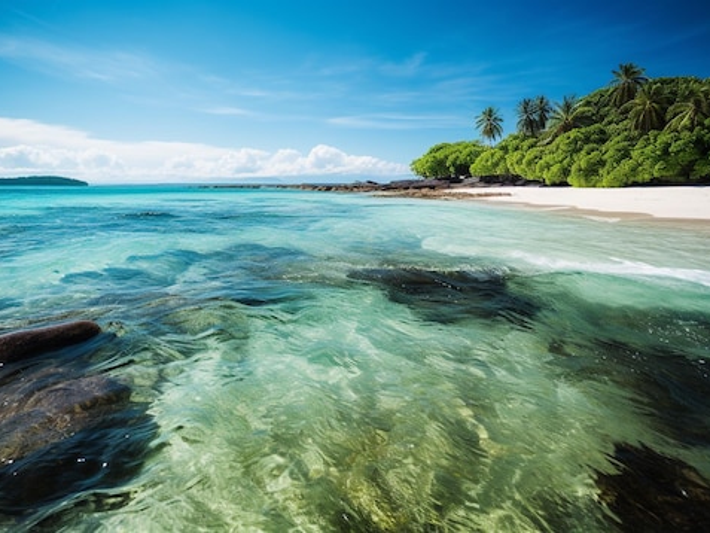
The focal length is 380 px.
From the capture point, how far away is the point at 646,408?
4490 millimetres

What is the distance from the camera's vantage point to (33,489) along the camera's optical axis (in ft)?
8.84

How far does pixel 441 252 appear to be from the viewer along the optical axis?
1367 cm

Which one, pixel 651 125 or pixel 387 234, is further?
pixel 651 125

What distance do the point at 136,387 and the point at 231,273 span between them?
628 centimetres

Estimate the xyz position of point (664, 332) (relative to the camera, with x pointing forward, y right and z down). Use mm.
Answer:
(6736, 4959, 1076)

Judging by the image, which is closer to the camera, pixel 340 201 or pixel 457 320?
pixel 457 320

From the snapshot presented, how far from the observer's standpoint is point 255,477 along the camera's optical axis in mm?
3213

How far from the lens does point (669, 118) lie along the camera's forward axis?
45772mm

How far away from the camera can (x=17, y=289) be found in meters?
8.32

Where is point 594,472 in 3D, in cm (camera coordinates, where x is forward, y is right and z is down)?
(349, 203, 177)

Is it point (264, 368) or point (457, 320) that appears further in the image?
point (457, 320)

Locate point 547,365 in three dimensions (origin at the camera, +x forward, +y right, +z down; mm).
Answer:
(5555, 2609, 1370)

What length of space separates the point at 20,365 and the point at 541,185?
65.9 meters

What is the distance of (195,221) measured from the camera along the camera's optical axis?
2621 cm

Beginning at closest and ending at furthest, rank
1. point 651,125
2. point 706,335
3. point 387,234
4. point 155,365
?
point 155,365
point 706,335
point 387,234
point 651,125

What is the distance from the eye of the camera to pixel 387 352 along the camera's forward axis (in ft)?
19.3

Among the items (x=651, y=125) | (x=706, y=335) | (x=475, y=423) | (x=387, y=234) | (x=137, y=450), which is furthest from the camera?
(x=651, y=125)

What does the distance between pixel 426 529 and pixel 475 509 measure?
471 mm

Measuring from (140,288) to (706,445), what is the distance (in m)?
9.96

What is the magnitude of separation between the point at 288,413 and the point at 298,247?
10.8m

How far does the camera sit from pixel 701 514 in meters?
3.04

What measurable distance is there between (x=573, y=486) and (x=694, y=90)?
57.8 metres
